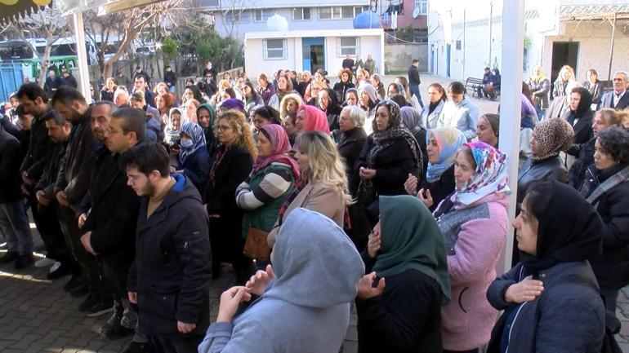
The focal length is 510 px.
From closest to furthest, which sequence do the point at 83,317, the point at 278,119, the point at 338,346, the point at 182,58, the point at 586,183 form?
the point at 338,346, the point at 586,183, the point at 83,317, the point at 278,119, the point at 182,58

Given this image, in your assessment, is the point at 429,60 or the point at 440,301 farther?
the point at 429,60

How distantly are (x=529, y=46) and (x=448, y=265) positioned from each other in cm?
2220

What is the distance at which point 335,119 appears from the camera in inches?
293

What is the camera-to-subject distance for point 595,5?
61.4ft

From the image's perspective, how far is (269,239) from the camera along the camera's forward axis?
3.54m

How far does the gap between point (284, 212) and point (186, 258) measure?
0.80 m

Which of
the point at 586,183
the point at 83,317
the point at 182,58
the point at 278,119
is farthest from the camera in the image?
the point at 182,58

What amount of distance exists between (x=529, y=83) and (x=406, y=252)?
15.5 metres

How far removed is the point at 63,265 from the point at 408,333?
467cm

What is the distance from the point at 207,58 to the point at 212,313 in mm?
28642

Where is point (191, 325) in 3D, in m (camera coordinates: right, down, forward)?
(-0.71, 0.86, 2.94)

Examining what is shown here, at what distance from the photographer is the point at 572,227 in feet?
6.23

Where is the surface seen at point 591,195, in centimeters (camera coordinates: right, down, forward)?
(192, 13, 354)

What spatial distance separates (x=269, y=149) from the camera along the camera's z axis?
4.03 metres

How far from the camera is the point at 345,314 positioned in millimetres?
1820

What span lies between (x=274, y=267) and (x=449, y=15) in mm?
35590

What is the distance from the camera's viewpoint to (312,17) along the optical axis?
4503 cm

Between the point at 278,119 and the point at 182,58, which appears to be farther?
the point at 182,58

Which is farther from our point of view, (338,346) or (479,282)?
(479,282)

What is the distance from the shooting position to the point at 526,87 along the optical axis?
8.23 m

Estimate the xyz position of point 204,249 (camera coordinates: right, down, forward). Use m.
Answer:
(-0.64, 0.42, 2.98)

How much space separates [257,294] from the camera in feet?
6.46
